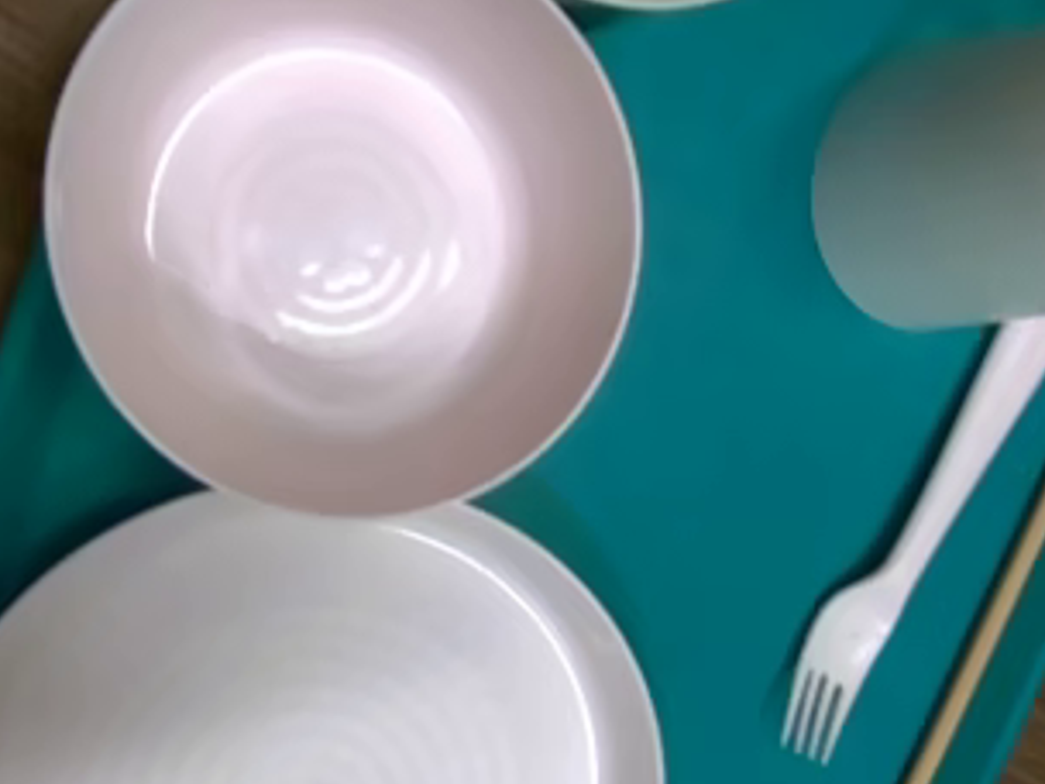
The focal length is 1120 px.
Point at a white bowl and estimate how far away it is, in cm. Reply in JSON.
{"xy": [342, 166], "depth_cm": 25.6}
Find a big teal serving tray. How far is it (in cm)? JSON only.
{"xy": [716, 496], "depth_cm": 30.9}
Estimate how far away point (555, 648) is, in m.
0.296
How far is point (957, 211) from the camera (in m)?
0.253
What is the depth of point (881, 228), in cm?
27.8
